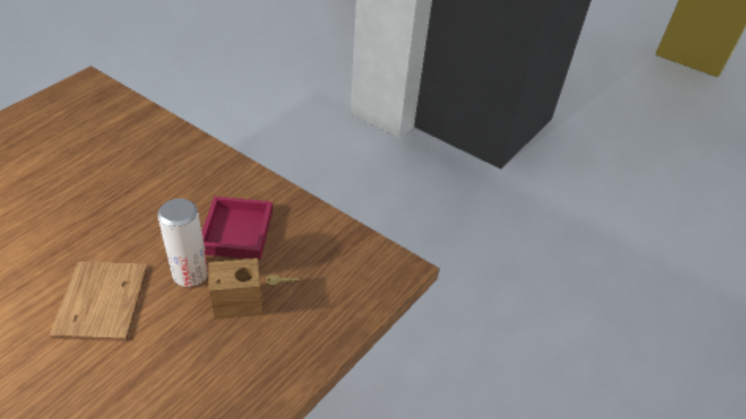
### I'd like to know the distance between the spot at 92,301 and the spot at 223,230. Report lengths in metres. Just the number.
0.227

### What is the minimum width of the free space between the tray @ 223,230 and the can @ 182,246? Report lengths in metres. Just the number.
0.017

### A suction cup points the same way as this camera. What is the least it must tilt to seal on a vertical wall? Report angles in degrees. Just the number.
43

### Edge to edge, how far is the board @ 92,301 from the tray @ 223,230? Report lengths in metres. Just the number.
0.078

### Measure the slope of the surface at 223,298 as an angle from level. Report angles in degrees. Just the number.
90

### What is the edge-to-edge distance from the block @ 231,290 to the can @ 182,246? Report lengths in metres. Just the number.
0.023

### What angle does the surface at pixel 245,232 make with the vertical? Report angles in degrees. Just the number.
90

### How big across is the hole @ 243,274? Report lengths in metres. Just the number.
0.026

